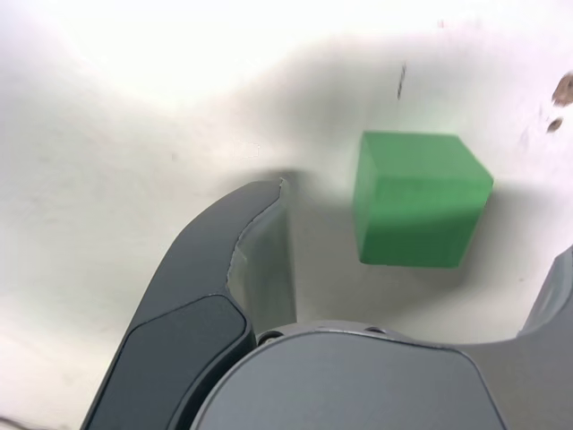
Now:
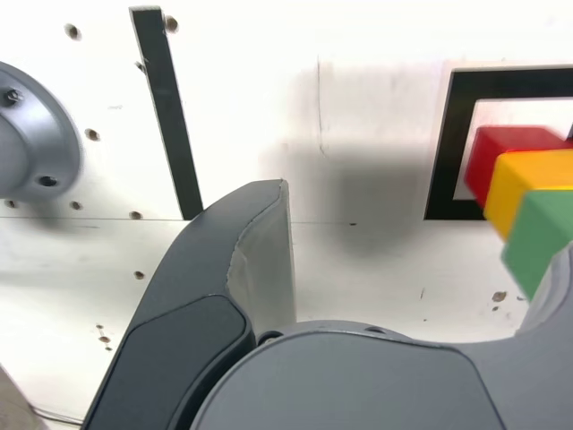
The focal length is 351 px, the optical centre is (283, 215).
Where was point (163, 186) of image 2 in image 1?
out of view
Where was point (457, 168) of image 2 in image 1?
out of view
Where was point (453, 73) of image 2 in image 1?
out of view
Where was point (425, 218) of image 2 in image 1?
out of view
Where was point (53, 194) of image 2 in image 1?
out of view
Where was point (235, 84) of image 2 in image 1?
out of view
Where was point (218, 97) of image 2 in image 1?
out of view
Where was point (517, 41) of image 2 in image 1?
out of view
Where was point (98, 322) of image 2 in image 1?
out of view
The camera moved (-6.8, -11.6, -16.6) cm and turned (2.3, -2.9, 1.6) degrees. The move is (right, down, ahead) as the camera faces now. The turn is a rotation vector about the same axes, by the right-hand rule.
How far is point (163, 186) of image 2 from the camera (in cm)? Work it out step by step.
Same point in image 1: out of view, so can't triangulate
Depth ≈ 26.9 cm
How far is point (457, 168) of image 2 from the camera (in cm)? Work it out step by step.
Same point in image 1: out of view, so can't triangulate
Depth ≈ 23.8 cm
